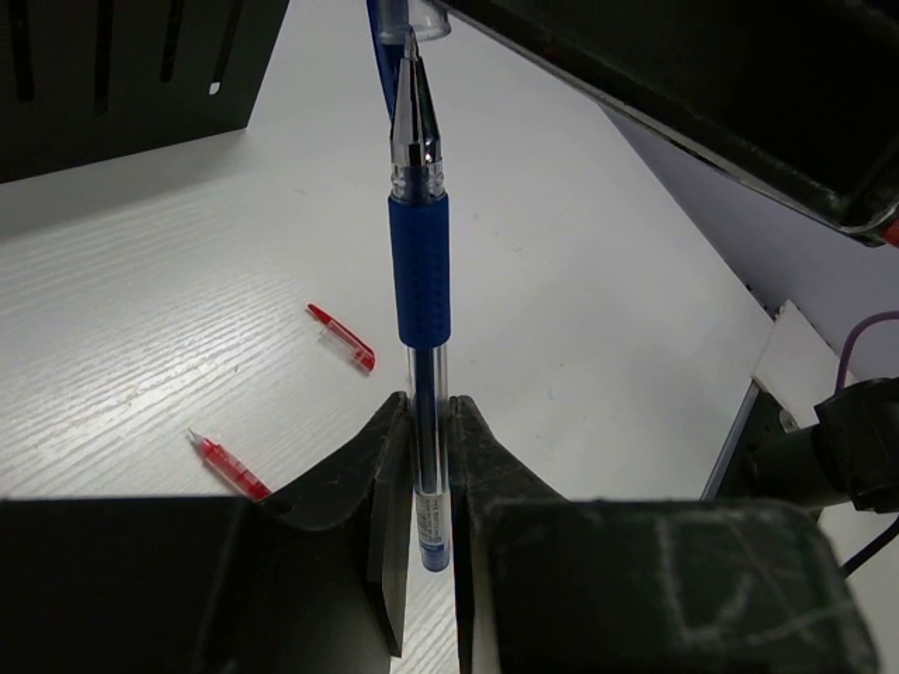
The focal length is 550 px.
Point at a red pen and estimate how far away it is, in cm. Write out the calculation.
Position in the image: (360, 354)
Edge pixels: (308, 307), (374, 366)
Size in the image = √((374 - 308)² + (366 - 307)²) = 89 px
True size ≈ 5.1 cm
Distance from the camera = focal length × true size / size in the image = 550 × 5.1 / 89 = 31.5 cm
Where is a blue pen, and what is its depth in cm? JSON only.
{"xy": [419, 202], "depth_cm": 9.1}
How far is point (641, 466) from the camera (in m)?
0.402
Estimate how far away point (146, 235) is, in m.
0.282
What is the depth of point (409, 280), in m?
0.100
